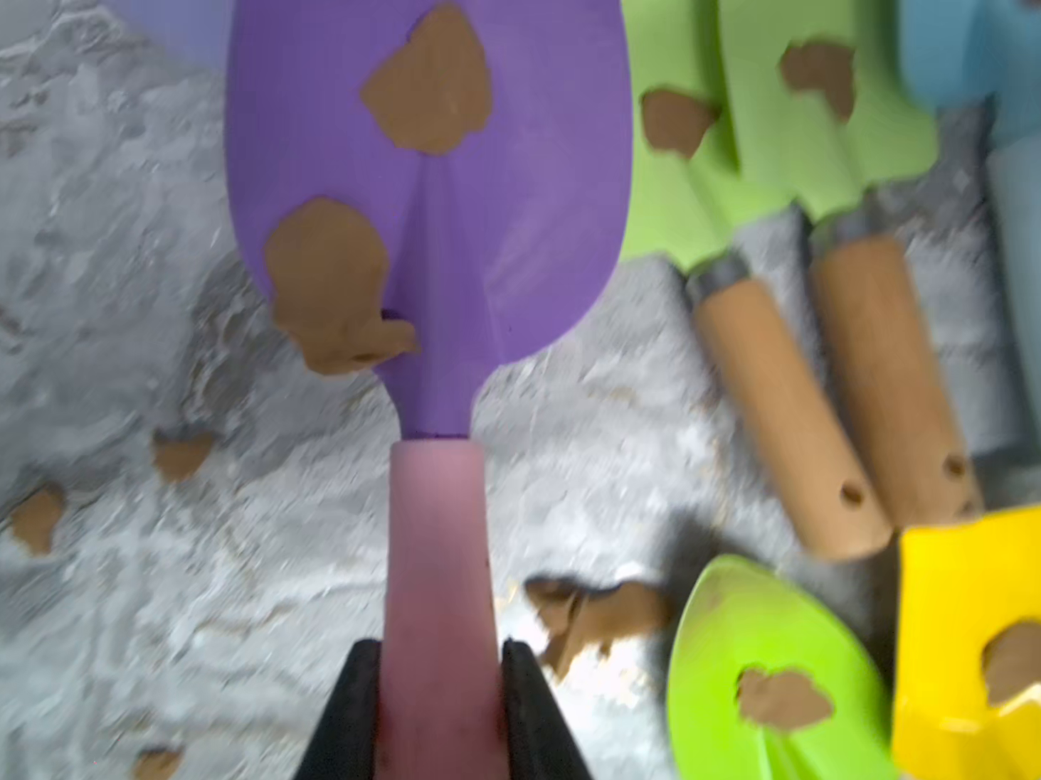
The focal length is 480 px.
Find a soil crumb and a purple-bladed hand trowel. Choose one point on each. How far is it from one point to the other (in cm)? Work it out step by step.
Soil crumb: pixel (425, 96), depth ~ 8.6 cm
Purple-bladed hand trowel: pixel (496, 220), depth ~ 9.0 cm
Offset across the image ~ 2.3 cm
Depth offset = 9.0 - 8.6 = 0.4 cm
Distance = sqrt(offset across the image**2 + depth offset**2) = sqrt(2.3**2 + 0.4**2) = 2.3 cm
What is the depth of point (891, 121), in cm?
15.5
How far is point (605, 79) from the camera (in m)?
0.09
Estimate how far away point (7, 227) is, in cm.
20.0
